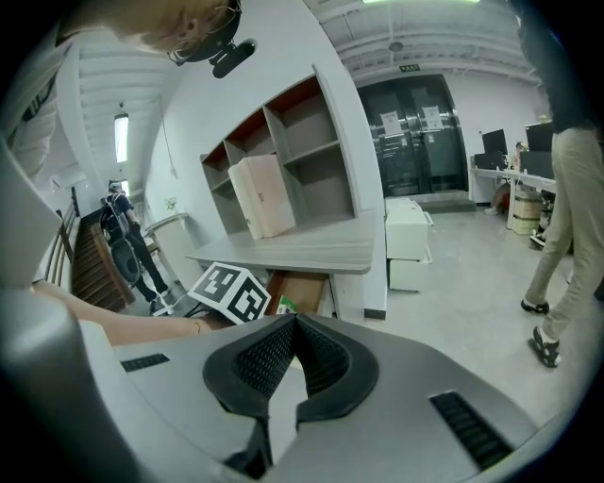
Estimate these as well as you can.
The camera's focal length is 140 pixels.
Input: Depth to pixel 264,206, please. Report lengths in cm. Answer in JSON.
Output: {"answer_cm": 53.3}
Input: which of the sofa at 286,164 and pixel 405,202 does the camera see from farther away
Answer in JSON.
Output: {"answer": null}
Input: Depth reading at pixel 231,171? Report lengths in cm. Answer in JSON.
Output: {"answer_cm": 52.3}
